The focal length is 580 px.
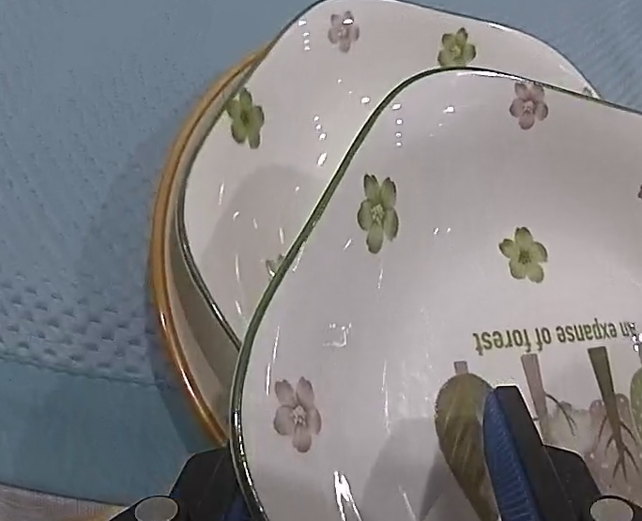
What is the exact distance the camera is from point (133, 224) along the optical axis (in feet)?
0.58

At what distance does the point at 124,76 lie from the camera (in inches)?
7.66

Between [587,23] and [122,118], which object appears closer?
[122,118]

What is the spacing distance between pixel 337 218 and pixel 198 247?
0.03m

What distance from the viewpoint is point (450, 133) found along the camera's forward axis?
0.469 ft

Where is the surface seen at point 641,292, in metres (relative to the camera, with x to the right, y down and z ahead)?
(0.103, 0.011, 0.166)

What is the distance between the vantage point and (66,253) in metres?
0.17

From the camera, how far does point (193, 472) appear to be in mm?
91

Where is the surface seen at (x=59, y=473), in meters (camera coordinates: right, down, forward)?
(-0.075, 0.059, 0.144)

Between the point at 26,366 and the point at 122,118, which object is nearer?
the point at 26,366

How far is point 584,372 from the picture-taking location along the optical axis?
151mm

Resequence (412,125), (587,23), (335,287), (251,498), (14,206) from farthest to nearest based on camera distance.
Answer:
1. (587,23)
2. (14,206)
3. (412,125)
4. (335,287)
5. (251,498)

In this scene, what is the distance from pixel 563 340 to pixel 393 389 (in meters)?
0.06

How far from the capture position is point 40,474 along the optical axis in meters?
0.14

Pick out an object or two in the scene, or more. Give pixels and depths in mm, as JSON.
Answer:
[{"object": "gold-rimmed plate", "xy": [166, 228], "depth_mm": 137}]

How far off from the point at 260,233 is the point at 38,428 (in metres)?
0.09

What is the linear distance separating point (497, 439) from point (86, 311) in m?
0.12

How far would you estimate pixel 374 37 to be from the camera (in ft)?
0.62
